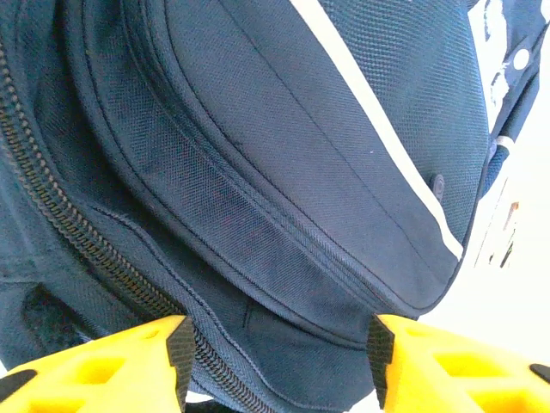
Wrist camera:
To be horizontally centred in the photo, the curved zipper at (20, 145) would need to move right.
In camera directions, the bag at (254, 168) must be moved to the curved zipper at (20, 145) by 5 cm to the left, 0 cm up and 3 cm back.
